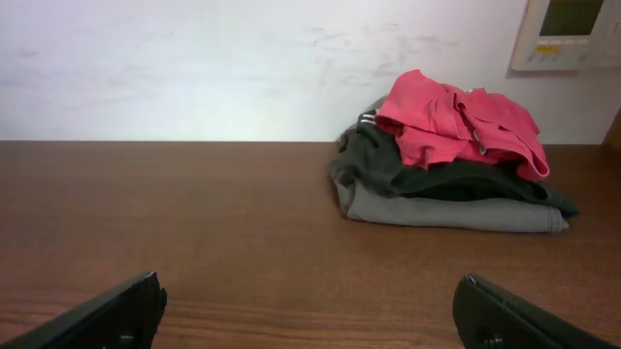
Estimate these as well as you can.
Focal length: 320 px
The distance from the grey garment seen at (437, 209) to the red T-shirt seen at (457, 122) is one hundred fourteen millimetres.
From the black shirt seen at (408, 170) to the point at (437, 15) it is two hundred ninety-six millimetres.
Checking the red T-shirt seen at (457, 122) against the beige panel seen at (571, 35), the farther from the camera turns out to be the beige panel.
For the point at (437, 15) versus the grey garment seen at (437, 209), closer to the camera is the grey garment seen at (437, 209).
